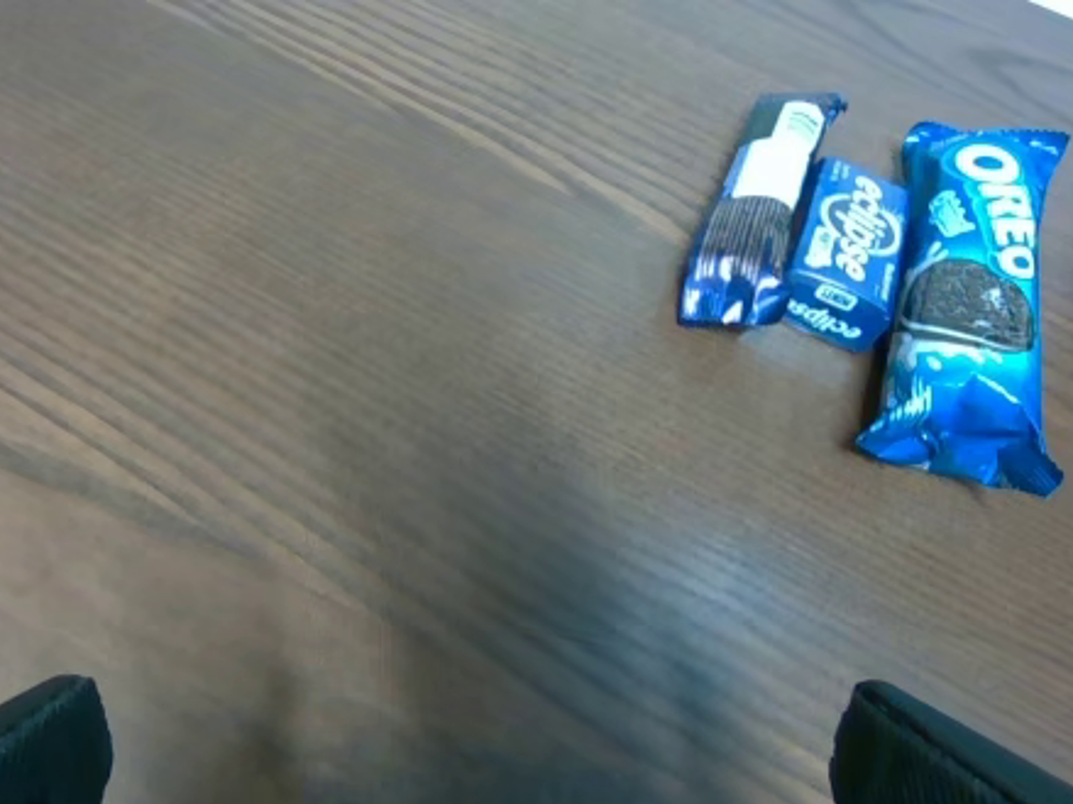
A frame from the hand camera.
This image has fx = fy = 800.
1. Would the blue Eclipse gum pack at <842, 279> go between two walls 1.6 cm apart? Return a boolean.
false
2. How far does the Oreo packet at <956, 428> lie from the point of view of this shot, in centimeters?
I'd estimate 23 cm.
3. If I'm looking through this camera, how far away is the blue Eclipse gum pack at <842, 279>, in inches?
About 10 in.
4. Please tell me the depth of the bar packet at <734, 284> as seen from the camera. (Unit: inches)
Its depth is about 10 in.
